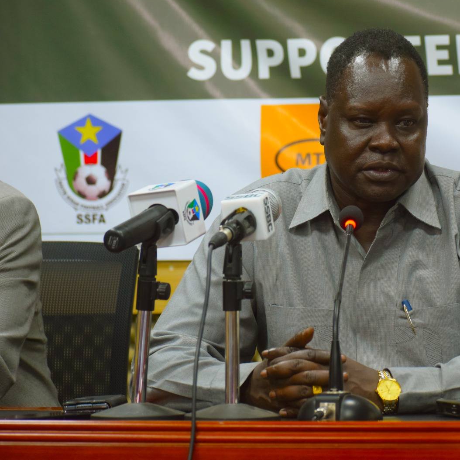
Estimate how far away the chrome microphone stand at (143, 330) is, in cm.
357.8
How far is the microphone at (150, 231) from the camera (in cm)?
359.4
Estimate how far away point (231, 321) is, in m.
3.57
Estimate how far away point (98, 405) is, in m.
3.65
